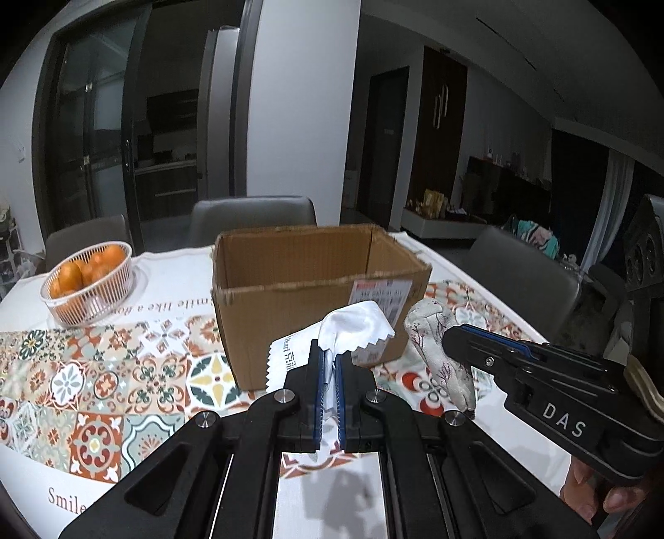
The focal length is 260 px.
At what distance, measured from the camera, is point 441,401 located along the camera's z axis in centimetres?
28.2

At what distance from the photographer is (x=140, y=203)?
251.5 centimetres

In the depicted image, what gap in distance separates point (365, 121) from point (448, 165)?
1.41 m

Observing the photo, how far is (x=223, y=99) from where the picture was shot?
3.572 ft

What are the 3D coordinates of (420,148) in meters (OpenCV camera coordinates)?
(0.936, -1.375, 2.245)

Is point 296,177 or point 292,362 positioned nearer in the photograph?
point 292,362

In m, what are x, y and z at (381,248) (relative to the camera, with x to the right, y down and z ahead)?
(0.077, -0.049, 0.365)

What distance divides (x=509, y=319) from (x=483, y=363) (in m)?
0.46

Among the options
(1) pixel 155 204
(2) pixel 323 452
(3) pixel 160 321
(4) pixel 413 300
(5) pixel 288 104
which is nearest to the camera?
(2) pixel 323 452

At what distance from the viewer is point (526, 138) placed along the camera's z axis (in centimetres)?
250.6

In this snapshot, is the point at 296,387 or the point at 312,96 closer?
the point at 296,387

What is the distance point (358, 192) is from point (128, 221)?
120.69 inches

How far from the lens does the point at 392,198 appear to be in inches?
110.78

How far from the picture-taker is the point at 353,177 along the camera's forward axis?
11.314 ft

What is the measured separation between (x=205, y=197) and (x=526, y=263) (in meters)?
1.67

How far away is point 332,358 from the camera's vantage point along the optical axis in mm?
115

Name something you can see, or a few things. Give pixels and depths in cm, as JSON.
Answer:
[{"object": "white cloth", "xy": [357, 328], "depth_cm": 12.6}, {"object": "open box", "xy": [306, 286], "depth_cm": 22.3}]

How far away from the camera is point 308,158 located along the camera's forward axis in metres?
1.32
